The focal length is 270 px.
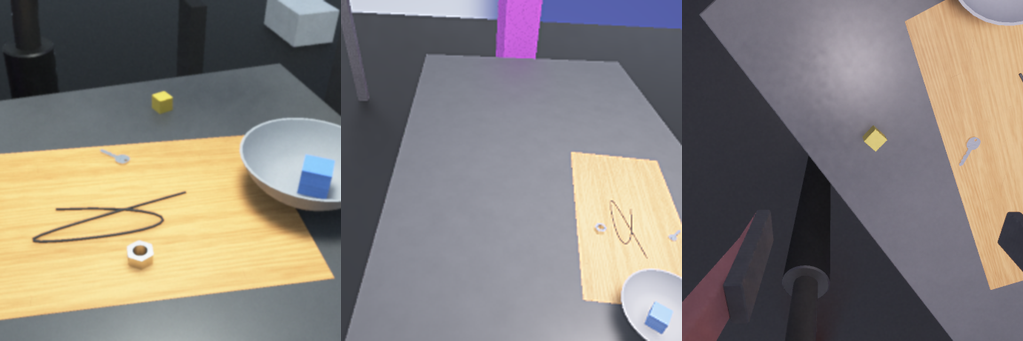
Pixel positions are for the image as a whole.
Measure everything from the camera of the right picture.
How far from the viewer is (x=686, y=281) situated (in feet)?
5.236

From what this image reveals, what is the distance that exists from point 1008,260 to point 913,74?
0.390m

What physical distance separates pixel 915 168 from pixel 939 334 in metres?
1.974

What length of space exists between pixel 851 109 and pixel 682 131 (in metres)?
1.155

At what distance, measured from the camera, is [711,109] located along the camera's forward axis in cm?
117.2

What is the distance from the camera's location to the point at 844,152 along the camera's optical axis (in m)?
0.408

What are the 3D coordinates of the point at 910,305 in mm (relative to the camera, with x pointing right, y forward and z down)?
(378, 1795, 886)

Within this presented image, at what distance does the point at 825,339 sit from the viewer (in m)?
1.902

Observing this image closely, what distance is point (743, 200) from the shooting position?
4.531 ft

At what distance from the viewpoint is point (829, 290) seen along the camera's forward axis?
170.0 centimetres

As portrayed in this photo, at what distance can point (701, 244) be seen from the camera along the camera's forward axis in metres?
1.483

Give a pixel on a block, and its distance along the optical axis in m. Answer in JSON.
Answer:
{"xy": [874, 138], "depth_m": 0.377}

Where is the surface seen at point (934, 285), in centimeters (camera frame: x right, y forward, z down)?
(15.8, 53.8, 22.4)

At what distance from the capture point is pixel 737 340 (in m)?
1.862

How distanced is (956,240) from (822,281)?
0.832 feet

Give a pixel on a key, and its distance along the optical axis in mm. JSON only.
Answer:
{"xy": [970, 147], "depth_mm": 414}
